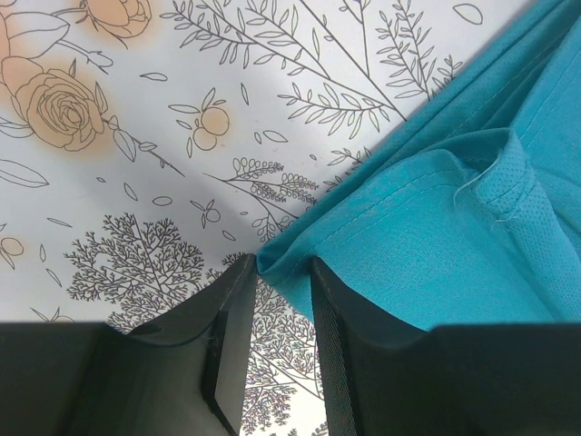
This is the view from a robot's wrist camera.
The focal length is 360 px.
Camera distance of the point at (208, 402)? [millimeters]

approximately 65 mm

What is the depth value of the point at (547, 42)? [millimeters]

approximately 119 mm

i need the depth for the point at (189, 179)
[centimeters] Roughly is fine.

approximately 13 cm

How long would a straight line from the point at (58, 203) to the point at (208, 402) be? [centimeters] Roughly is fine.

approximately 11 cm

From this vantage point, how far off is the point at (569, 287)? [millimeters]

approximately 149 mm

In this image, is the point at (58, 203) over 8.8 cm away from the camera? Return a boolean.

true

